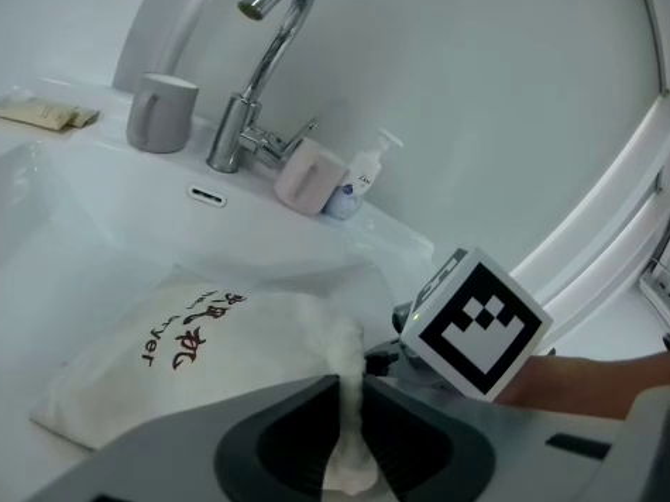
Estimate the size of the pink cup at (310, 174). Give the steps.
Real size: about 9.3 cm
Opposite edges: (289, 207), (326, 151)
Apparent size = sqrt((326 - 289)^2 + (207 - 151)^2) = 67 px
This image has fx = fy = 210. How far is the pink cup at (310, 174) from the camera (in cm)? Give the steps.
Distance = focal length * real size / apparent size = 210 * 9.3 / 67 = 29.1 cm
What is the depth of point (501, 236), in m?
0.771
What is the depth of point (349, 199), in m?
0.343
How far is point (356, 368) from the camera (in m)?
0.112
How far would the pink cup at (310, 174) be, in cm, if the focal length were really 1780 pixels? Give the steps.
Distance = focal length * real size / apparent size = 1780 * 9.3 / 67 = 247.1 cm
